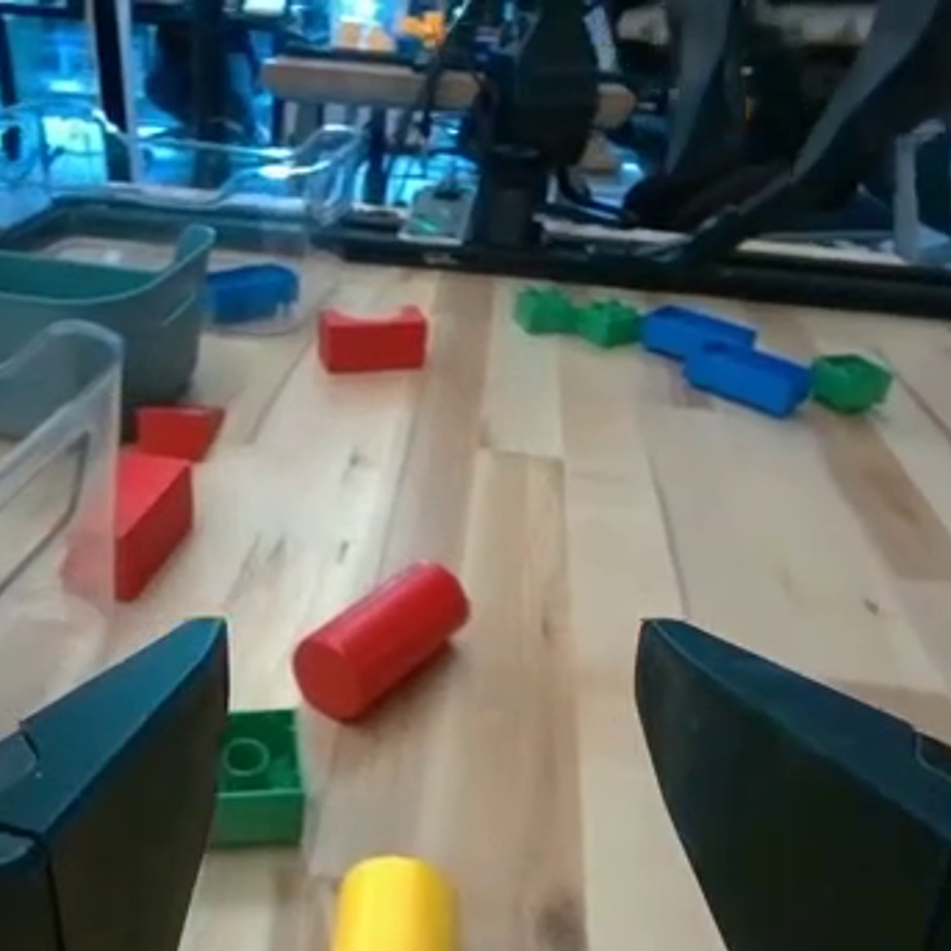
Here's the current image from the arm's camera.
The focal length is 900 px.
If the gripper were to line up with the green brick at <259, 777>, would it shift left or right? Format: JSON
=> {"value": "left"}
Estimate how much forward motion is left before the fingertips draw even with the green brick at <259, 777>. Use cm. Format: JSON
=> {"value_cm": 10.6}
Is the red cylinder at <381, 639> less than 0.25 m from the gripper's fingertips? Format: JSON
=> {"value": true}
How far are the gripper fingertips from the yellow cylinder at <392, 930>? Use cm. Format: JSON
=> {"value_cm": 11.0}
